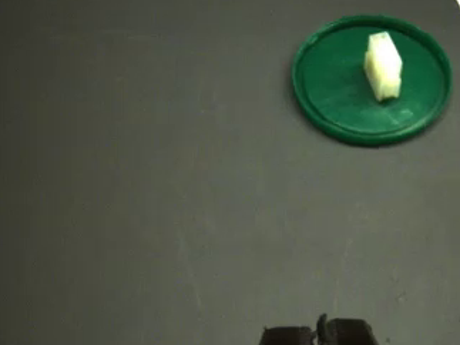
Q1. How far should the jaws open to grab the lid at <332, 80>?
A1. 0.074 meters

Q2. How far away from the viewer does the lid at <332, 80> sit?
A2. 0.400 meters

